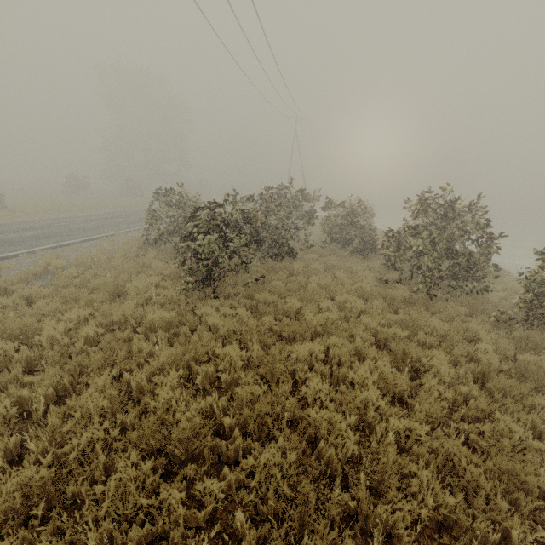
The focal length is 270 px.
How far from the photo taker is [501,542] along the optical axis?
9.97 ft

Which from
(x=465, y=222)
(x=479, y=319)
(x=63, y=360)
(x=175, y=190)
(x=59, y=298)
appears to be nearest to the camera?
(x=63, y=360)

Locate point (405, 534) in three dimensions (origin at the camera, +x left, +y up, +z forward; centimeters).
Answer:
(-142, -279, 290)

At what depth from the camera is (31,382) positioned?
4652 millimetres

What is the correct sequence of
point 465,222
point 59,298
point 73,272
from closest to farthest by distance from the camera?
point 59,298 → point 465,222 → point 73,272

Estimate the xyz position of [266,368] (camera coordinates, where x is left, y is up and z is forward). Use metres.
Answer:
(0.10, -1.77, 5.03)

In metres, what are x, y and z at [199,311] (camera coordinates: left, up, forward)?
(2.01, -1.07, 7.53)

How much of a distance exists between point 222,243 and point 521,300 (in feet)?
26.9

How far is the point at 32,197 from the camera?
2848cm

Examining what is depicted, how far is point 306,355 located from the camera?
17.8 ft

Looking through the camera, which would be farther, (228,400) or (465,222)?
(465,222)

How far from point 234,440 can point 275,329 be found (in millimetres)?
3173

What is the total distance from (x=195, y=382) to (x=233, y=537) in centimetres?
218

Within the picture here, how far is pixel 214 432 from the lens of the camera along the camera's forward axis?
4.16 meters

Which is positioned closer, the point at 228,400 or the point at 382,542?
the point at 382,542

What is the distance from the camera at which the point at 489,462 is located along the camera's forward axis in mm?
3256

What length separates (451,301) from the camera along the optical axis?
965 centimetres

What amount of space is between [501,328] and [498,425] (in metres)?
4.59

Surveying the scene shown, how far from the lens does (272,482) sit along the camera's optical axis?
10.5ft

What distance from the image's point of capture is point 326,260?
12195mm

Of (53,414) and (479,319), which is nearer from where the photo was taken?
(53,414)

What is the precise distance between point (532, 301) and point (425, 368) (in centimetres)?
356
